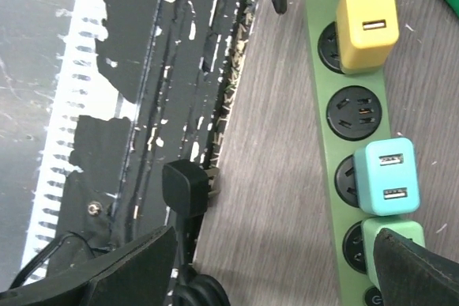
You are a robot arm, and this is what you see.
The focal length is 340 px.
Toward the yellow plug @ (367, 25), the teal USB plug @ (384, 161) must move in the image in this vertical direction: up.
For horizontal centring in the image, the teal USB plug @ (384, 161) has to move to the left.
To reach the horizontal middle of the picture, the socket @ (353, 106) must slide left.
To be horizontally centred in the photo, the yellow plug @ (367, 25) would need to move left.
